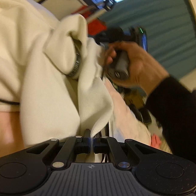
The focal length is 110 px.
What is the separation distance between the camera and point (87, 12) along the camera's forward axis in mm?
863

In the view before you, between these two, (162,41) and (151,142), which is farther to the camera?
(162,41)

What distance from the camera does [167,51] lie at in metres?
1.52

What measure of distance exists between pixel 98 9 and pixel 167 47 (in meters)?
1.30

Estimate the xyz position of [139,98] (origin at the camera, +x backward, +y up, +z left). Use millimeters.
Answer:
(-1679, -2, -639)

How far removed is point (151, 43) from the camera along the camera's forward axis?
1.46 m

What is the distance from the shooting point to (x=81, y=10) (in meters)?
0.91

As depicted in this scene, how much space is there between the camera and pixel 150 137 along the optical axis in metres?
0.95

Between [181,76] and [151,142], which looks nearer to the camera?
[151,142]

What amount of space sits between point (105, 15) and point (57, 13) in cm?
66.8

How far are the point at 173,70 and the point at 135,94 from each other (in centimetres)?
96.5

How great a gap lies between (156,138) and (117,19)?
1539 millimetres

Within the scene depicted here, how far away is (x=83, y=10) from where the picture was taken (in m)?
0.90

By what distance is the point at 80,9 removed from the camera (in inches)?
36.68

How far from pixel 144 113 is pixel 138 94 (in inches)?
13.49

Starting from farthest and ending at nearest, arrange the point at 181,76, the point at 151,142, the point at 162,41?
the point at 181,76 → the point at 162,41 → the point at 151,142

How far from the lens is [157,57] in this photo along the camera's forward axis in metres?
1.60

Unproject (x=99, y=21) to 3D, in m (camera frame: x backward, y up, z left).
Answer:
(-0.986, 0.805, -0.029)

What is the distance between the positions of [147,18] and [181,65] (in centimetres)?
110.2

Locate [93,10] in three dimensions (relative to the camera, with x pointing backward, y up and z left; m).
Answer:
(-0.836, 0.831, 0.025)

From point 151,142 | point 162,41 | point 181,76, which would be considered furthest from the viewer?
point 181,76

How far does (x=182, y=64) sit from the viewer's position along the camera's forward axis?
1.65 m
